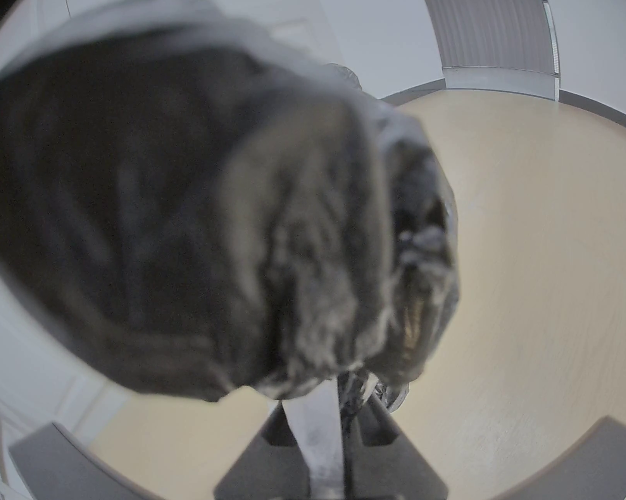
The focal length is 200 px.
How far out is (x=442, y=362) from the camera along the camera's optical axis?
0.609 ft

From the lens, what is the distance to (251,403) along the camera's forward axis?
239 millimetres

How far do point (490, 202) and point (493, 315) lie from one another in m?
0.241

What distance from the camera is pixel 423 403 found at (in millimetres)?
165

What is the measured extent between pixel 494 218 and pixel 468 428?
33.3 centimetres

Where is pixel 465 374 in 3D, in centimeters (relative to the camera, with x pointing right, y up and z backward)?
(17.2, -13.9, -16.4)

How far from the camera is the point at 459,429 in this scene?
129 mm

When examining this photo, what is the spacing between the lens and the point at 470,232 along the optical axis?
11.25 inches

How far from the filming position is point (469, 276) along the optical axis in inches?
9.40

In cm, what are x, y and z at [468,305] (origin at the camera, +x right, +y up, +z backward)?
(20.4, -7.0, -21.5)

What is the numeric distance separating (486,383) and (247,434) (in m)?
0.315

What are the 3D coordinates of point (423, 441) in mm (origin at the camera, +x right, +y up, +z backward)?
(115, -201, -137)

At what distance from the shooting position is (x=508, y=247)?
23.5 cm

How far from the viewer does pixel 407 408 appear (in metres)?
0.169

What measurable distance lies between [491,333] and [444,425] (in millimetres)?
122

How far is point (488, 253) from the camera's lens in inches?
9.70
